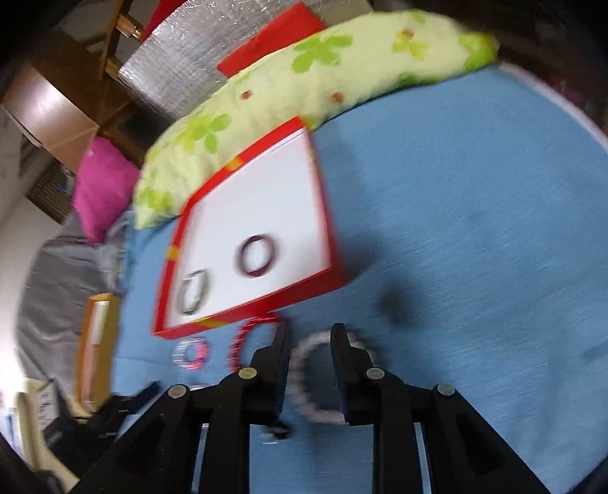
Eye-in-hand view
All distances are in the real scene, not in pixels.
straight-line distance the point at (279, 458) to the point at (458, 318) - 164 millimeters
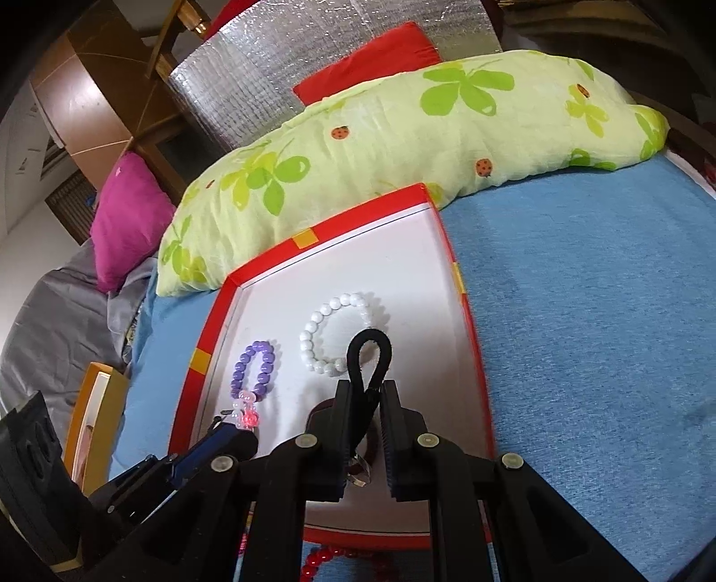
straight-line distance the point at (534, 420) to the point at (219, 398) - 261 millimeters
